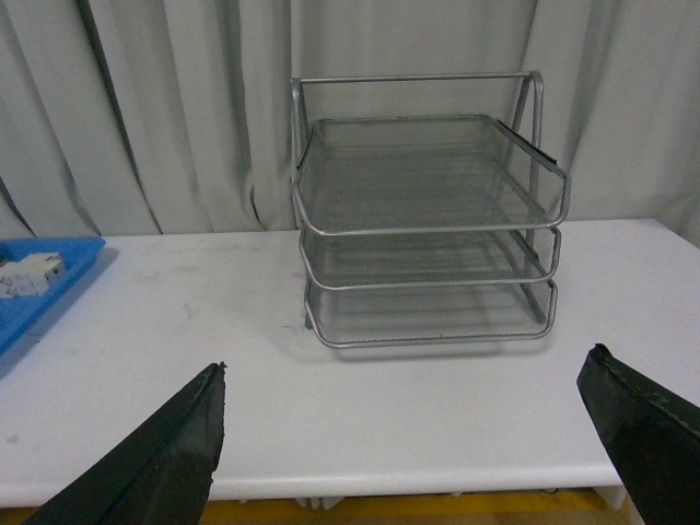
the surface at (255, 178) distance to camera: 681 mm.
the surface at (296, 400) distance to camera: 429 mm.
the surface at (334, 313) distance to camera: 542 mm.
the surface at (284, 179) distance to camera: 684 mm.
